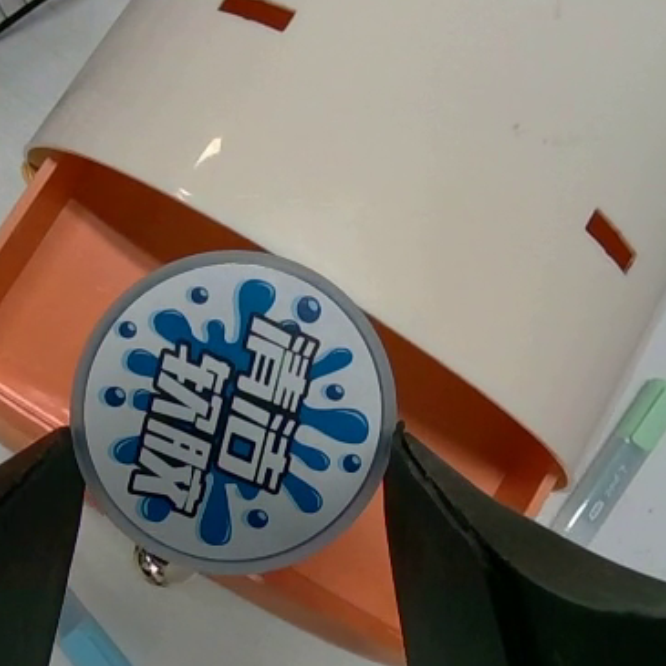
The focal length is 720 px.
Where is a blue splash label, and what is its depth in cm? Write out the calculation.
Pixel: (234, 402)
Edge pixels: (72, 412), (393, 412)
Span in pixels = 393 - 72 = 321 px
Real span: about 6.3 cm
Distance = focal length * real span / span in pixels = 720 * 6.3 / 321 = 14.1 cm
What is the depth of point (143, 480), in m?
0.14
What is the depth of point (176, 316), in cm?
13.8
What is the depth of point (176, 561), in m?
0.14
